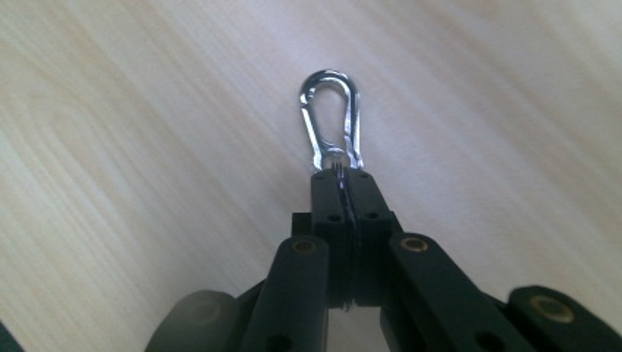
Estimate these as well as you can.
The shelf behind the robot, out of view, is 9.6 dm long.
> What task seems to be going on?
The gripper seems to be picking up or placing a silver carabiner clip on a wooden surface.
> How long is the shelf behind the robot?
9.6 dm long
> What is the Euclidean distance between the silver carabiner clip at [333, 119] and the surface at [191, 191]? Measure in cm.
6.7
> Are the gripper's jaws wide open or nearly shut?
The gripper's jaws are nearly shut.
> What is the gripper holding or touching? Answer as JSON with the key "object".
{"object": "silver carabiner clip"}
